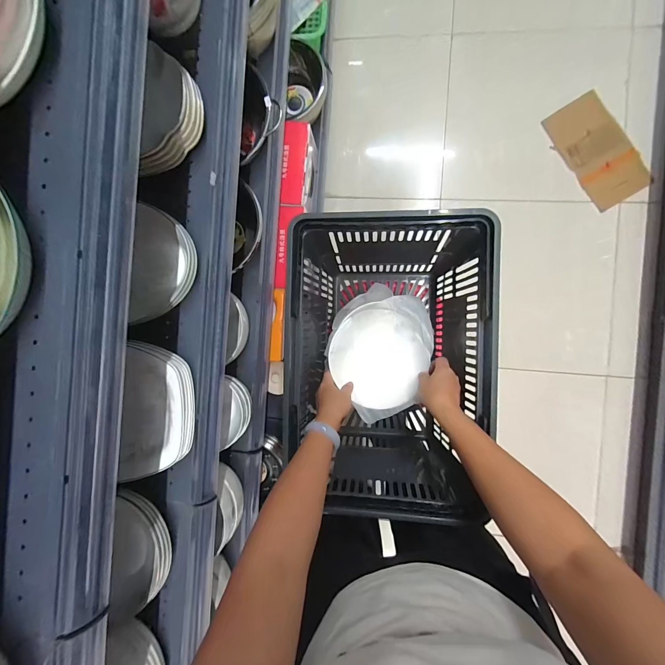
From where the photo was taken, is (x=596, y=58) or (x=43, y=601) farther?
(x=596, y=58)

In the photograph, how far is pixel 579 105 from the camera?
3.386ft

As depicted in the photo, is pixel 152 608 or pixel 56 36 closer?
pixel 56 36

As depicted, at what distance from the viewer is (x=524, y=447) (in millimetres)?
1342

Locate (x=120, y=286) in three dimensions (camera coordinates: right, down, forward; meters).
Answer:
(-0.220, -0.048, 0.330)

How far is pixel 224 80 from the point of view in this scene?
52.9cm

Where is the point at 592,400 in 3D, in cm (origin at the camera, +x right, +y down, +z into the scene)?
(90.3, 23.7, 110.3)

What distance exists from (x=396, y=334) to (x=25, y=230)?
519 mm

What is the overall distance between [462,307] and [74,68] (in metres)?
0.573

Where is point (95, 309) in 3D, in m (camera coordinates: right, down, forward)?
(-0.233, -0.023, 0.314)

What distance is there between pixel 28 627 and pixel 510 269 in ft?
5.630

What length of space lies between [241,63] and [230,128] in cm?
11.7

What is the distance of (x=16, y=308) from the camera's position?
29.5cm

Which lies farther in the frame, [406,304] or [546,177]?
[546,177]

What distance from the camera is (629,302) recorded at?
41.52 inches

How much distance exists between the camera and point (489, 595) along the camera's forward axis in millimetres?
368

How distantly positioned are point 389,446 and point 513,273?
1.198 m

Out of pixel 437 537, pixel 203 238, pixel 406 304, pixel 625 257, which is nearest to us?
pixel 437 537

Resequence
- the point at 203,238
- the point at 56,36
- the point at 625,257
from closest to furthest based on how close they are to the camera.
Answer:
1. the point at 56,36
2. the point at 203,238
3. the point at 625,257

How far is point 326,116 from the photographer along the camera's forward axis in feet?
3.369

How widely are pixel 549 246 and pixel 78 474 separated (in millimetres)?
1560

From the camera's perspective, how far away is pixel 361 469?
0.587 metres

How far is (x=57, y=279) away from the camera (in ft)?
0.994
